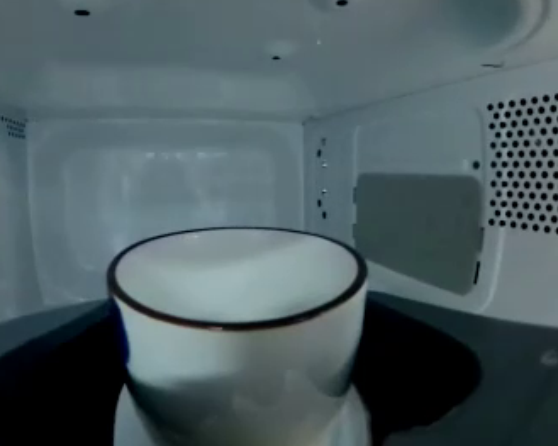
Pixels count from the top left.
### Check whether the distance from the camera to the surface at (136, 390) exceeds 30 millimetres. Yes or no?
Yes

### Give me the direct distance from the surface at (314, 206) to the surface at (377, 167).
95 millimetres

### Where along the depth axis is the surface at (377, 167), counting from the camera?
210 millimetres

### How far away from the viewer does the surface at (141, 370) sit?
71 millimetres

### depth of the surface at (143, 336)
67 millimetres

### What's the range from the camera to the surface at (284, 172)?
292 millimetres

